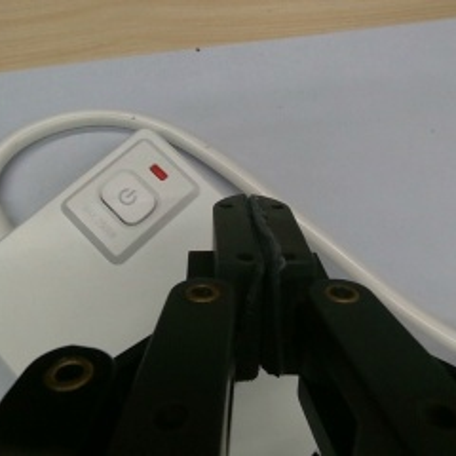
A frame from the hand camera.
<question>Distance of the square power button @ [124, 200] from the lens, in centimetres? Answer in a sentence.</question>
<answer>From the viewpoint of this photo, the square power button @ [124, 200] is 13.5 cm away.</answer>
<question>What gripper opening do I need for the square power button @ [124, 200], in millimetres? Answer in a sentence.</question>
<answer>The breadth of the square power button @ [124, 200] is about 18 mm.</answer>
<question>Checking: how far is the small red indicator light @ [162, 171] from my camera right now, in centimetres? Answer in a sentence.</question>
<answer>The estimated depth of the small red indicator light @ [162, 171] from the camera is 14.0 cm.</answer>
